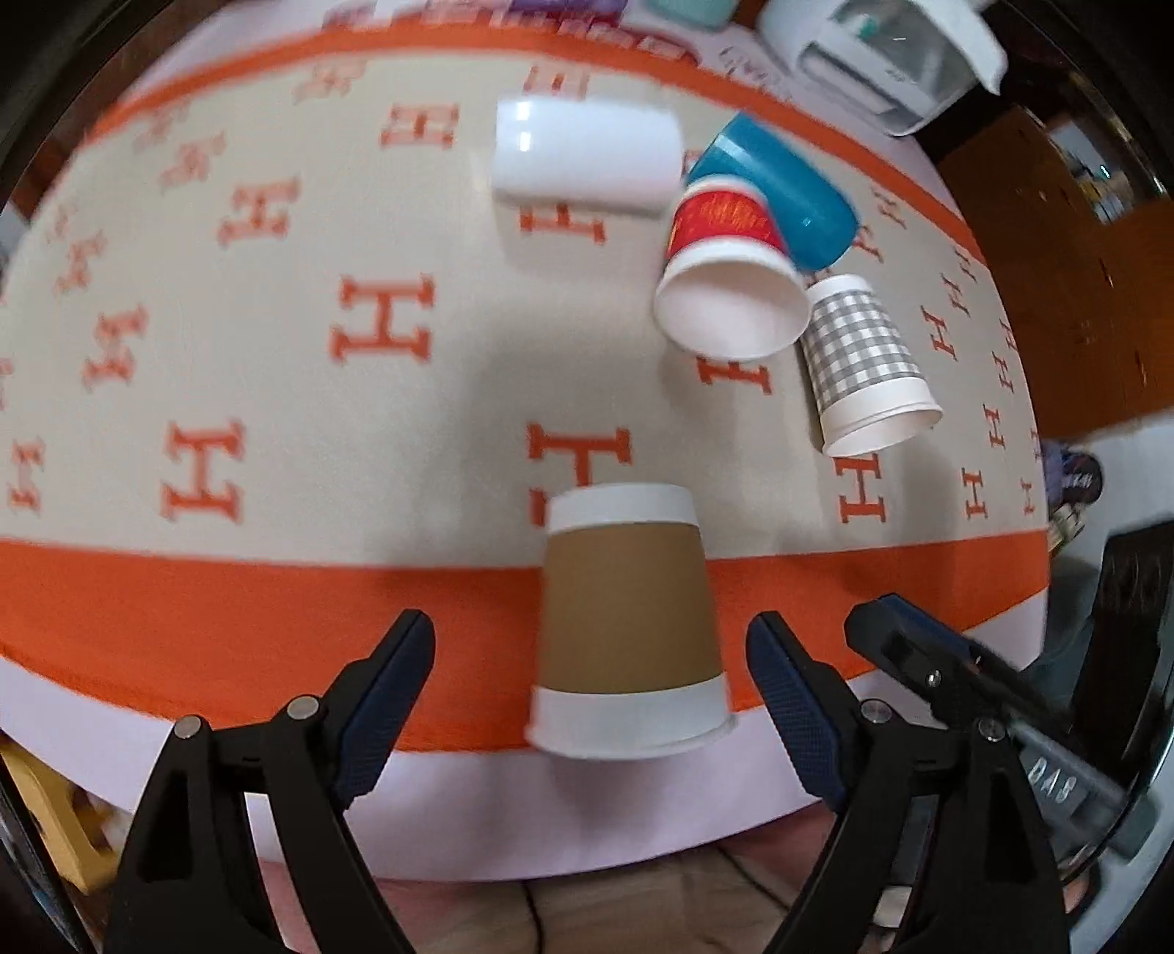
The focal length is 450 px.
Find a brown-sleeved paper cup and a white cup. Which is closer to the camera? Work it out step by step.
Brown-sleeved paper cup: pixel (628, 624), depth ≈ 12.7 cm
White cup: pixel (587, 158), depth ≈ 16.8 cm
Comparison: 12.7 < 16.8
Closer: brown-sleeved paper cup
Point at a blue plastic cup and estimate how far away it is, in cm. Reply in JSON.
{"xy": [781, 191], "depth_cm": 19.7}
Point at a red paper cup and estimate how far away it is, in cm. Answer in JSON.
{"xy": [726, 287], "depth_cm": 17.6}
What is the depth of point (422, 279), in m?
0.18
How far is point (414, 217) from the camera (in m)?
0.18
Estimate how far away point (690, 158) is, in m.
0.24
